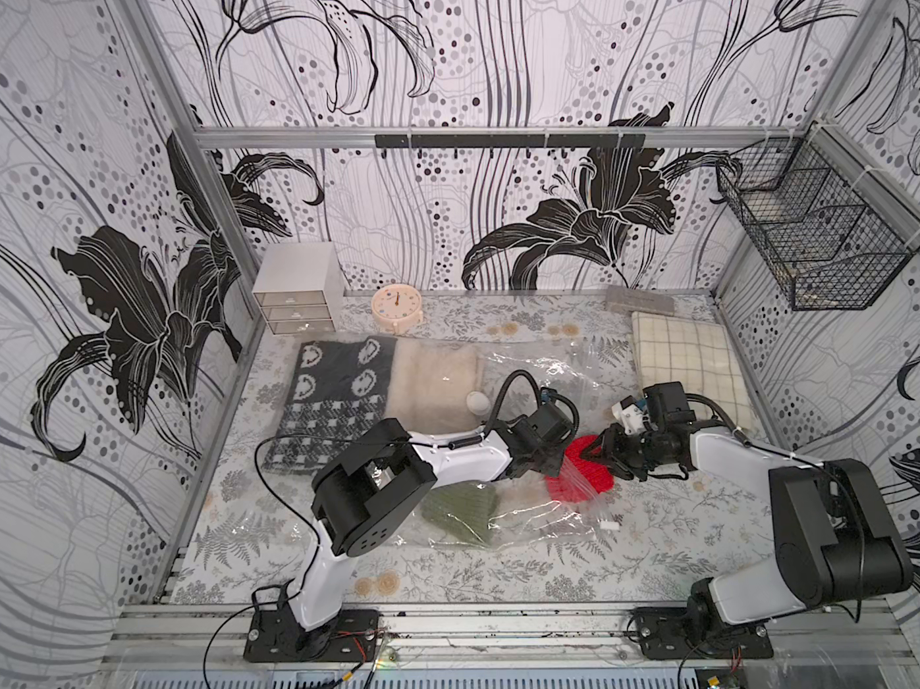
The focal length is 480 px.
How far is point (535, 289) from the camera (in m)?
1.269
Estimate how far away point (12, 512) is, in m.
0.595
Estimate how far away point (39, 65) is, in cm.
61.6
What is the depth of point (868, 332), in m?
0.819
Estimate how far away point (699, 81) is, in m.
0.881
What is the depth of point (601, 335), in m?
1.148
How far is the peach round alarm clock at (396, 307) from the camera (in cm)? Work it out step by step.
True span ≈ 12.2 cm
Edge pixels: (371, 307), (421, 307)
Span in pixels = 421 - 371 = 50 px
Depth = focal length * true span / span in pixels = 480 * 12.2 / 50 = 117.1 cm
